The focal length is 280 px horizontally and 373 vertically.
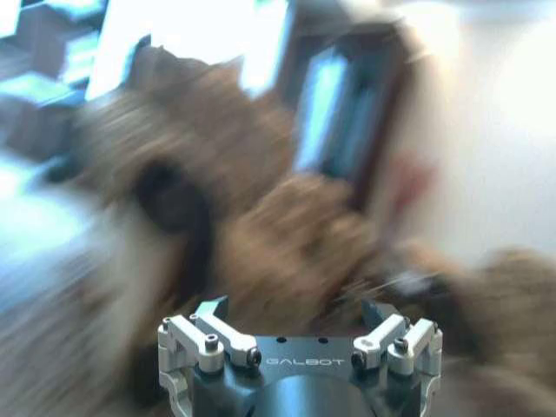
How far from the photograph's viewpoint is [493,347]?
1.29 m

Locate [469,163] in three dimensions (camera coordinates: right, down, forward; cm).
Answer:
(136.3, -24.0, 201.9)

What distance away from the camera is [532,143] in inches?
69.78

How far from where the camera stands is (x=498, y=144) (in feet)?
6.27

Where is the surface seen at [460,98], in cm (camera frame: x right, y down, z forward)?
(136.4, -62.2, 212.0)

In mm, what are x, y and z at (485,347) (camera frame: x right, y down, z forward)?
(952, 488, 1295)

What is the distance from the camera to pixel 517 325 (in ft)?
4.25

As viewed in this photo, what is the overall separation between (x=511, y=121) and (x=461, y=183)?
41.3cm

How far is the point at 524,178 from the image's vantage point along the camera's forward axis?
1.79m

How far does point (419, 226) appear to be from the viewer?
221.6 centimetres

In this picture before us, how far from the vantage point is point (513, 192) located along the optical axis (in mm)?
1818

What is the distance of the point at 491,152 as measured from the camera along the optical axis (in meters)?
1.93

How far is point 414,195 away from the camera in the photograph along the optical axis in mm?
2263
